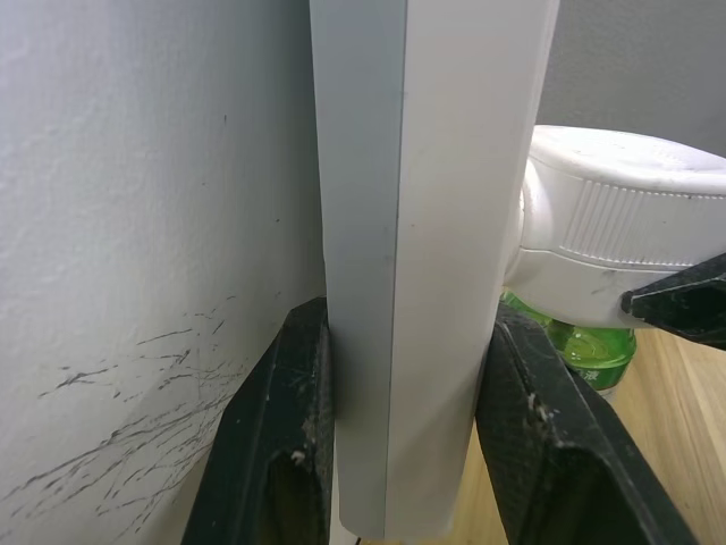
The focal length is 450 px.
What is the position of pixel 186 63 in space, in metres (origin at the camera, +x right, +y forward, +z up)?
(-0.028, 0.070, 0.034)

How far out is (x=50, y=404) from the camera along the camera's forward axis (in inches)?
2.57

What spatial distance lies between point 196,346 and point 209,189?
0.102 feet

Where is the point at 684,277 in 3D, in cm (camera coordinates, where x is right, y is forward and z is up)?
(6.8, 9.1, -0.1)

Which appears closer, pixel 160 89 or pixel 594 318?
pixel 160 89

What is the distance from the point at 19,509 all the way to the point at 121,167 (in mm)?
53

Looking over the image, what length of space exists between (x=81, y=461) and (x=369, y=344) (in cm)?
5.1

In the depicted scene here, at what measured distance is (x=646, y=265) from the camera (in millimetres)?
94

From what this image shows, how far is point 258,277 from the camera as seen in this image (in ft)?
0.321

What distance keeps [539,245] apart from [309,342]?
0.054 m

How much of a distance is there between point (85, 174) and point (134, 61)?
1.8 centimetres

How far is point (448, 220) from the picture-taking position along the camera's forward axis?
64 mm

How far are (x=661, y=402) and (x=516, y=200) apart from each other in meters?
0.394

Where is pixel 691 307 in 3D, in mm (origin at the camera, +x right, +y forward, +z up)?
(68, 90, -7)

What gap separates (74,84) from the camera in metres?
0.058

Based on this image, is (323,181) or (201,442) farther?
(201,442)

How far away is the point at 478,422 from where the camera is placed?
8.5cm

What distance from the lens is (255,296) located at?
0.324 feet

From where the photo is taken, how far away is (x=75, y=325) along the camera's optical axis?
0.065m

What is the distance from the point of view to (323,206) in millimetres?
68
